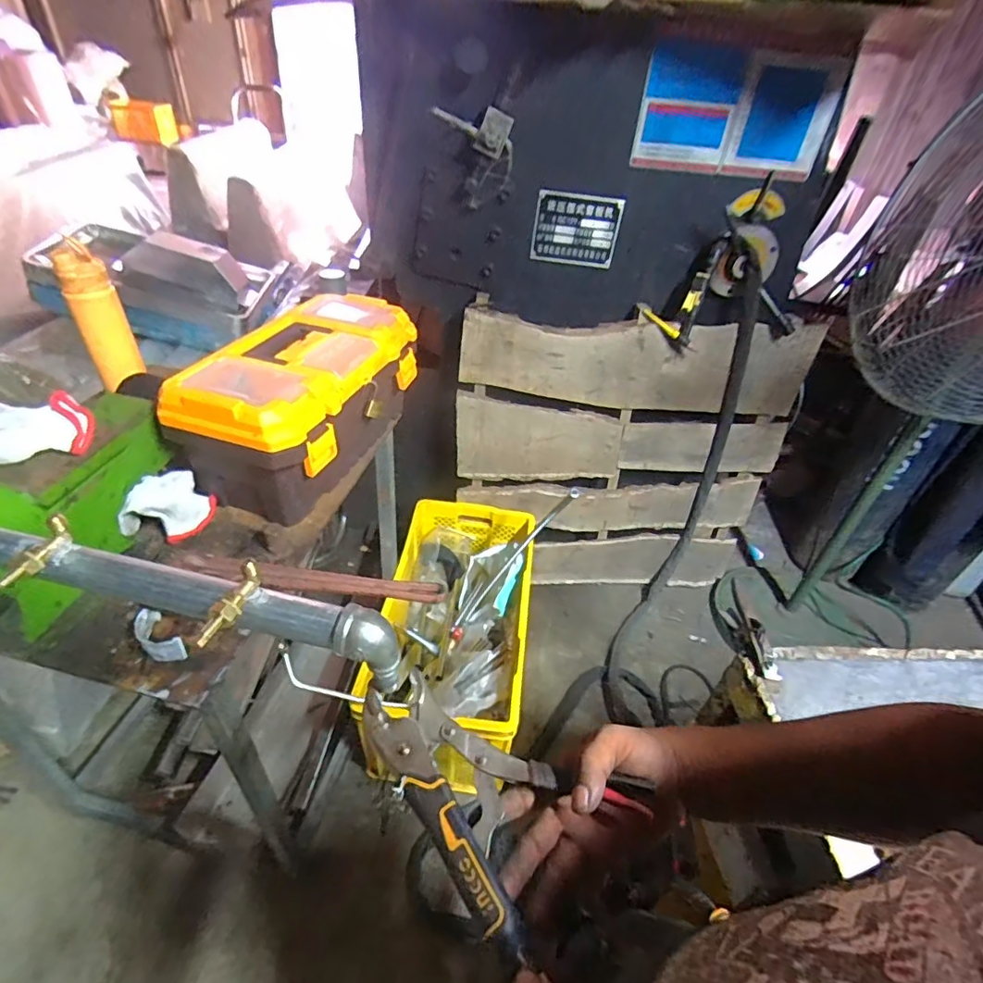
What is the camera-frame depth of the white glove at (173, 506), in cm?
74.4
